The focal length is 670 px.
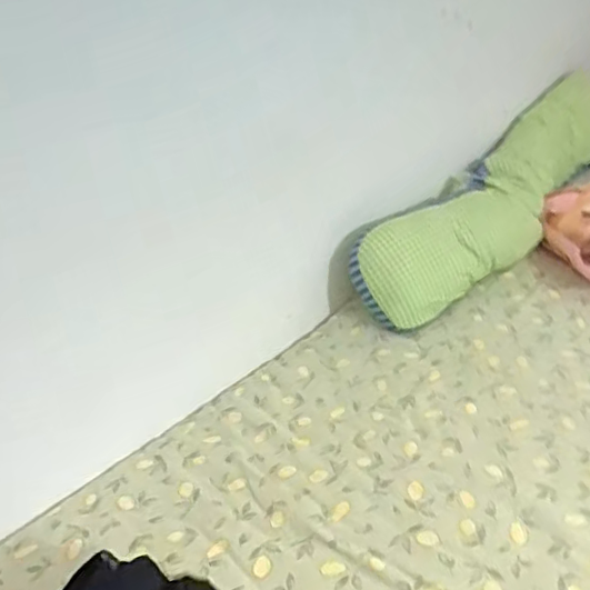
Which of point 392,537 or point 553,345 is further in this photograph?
point 553,345

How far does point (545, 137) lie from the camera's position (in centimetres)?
138.3

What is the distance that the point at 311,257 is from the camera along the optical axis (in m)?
1.109

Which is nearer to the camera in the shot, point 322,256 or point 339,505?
point 339,505

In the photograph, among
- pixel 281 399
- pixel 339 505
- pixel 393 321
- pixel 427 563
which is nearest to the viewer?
pixel 427 563

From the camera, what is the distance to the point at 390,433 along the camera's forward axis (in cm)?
93.9

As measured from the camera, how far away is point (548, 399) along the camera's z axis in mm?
961

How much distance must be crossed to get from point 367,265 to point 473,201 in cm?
23.8

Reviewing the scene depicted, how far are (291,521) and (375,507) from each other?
0.107m

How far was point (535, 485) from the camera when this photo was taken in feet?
2.768

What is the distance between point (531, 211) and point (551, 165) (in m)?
0.242

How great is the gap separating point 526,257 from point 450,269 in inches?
6.81

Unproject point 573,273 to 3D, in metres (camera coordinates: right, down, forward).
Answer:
(0.505, -0.038, 1.212)

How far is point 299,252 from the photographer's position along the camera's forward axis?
3.485ft

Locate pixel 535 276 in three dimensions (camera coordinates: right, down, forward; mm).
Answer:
(432, -34, 1205)

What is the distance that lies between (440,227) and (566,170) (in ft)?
1.443

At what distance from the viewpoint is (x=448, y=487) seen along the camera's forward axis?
0.852 m

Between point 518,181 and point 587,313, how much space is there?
0.284m

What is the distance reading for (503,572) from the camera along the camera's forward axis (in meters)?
0.748

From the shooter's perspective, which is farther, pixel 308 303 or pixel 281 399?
pixel 308 303

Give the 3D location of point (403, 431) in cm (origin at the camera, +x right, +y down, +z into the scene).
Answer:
(15.5, 19.4, 94.1)

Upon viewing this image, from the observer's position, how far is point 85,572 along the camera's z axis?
0.693 meters

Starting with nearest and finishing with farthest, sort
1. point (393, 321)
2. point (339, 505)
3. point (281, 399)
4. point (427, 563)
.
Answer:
1. point (427, 563)
2. point (339, 505)
3. point (281, 399)
4. point (393, 321)
